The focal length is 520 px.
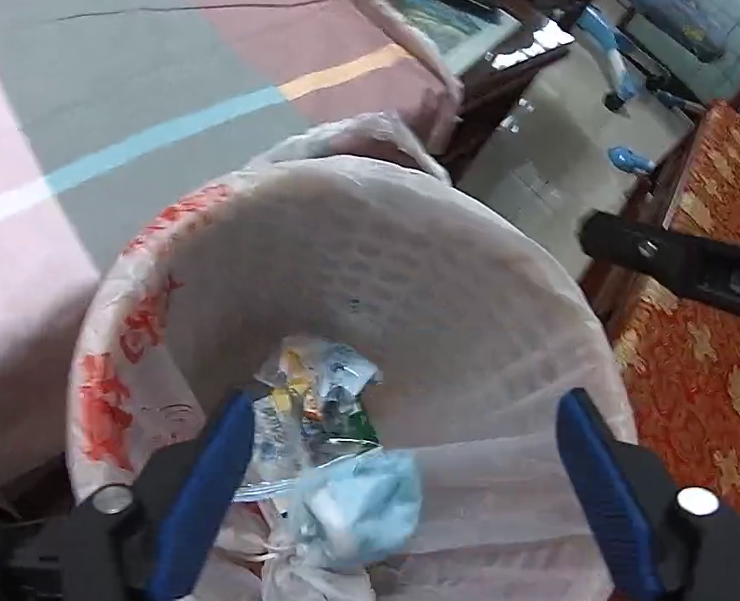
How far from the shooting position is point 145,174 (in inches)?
9.62

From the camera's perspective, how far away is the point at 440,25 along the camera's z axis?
434 millimetres

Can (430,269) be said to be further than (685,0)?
No

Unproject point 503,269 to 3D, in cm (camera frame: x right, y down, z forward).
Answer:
(8.0, -1.8, 30.8)

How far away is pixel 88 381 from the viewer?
178 millimetres

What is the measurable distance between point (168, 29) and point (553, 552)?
1.312ft

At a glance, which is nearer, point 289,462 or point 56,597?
point 56,597

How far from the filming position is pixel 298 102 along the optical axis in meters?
0.31

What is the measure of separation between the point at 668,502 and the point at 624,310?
46.0 centimetres

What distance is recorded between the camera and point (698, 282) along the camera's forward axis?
0.12 metres

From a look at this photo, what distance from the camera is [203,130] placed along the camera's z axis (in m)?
0.27

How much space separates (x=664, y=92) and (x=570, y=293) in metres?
2.00

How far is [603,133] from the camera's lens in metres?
1.40

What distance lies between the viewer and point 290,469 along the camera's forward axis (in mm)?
313

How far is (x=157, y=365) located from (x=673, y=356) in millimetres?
462

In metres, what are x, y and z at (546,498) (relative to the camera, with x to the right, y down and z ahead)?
(0.100, 0.116, 0.274)

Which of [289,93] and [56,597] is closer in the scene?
[56,597]

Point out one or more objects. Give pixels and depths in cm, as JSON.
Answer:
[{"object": "lined bin", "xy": [340, 246], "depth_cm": 31.5}]
